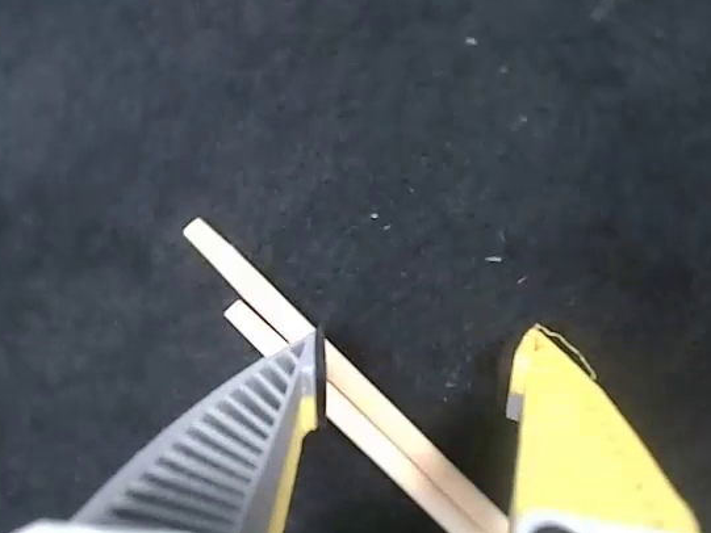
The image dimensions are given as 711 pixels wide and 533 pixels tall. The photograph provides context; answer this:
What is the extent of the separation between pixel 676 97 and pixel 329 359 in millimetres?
104

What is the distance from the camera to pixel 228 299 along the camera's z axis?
144 mm

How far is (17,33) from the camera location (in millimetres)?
138

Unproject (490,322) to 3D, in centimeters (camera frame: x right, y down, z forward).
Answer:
(3.3, 1.4, 14.4)

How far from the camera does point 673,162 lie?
14.2 cm

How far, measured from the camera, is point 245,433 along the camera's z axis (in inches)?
3.97

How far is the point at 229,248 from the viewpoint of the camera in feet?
0.465

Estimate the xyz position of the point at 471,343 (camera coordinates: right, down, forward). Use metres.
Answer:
(0.028, 0.019, 0.145)

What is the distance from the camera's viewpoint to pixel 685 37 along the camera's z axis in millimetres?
140

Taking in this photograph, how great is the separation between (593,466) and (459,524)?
0.217 feet

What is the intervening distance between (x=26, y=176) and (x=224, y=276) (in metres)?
0.051

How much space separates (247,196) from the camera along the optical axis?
141 millimetres

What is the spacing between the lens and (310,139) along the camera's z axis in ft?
0.459

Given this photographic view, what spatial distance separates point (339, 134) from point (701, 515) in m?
0.132

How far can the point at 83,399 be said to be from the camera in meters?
0.145

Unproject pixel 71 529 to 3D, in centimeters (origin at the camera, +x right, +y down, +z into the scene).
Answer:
(-3.5, 3.3, 7.5)

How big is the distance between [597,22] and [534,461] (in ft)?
0.339
